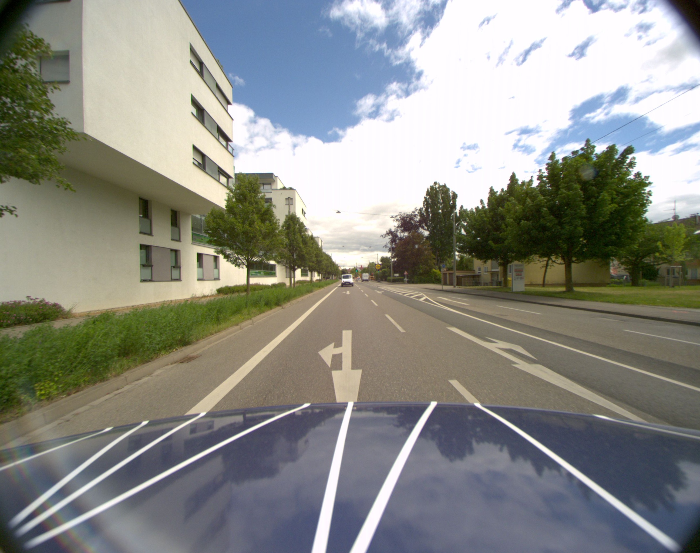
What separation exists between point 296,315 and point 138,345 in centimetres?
676

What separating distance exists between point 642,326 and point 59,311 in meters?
21.2

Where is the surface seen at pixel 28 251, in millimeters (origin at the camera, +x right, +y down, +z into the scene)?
(-12451, -1080, 9477)

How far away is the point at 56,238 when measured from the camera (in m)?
10.4

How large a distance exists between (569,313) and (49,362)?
1619 centimetres

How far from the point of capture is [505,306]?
13385 mm

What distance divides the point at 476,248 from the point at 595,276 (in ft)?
59.7

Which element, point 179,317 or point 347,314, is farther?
point 347,314

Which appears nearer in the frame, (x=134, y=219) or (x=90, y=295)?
(x=90, y=295)

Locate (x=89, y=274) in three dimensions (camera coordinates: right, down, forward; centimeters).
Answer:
(-1248, -23, 1173)

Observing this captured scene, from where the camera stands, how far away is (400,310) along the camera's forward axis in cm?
1148

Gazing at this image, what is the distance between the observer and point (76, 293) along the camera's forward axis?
439 inches

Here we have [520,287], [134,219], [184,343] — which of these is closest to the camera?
[184,343]

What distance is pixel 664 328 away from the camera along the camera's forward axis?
26.4 feet

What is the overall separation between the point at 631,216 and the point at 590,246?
7.94 feet

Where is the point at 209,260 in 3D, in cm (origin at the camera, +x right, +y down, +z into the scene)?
(-1262, -163, 2183)

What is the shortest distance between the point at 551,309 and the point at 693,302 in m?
6.60

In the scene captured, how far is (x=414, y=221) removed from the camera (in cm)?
6725

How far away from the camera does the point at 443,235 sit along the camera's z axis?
6854 centimetres

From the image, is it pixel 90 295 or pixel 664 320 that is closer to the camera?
pixel 664 320

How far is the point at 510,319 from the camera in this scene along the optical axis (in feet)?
30.4

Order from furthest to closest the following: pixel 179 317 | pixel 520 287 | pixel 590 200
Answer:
pixel 520 287
pixel 590 200
pixel 179 317

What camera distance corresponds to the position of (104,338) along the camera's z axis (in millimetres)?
4253
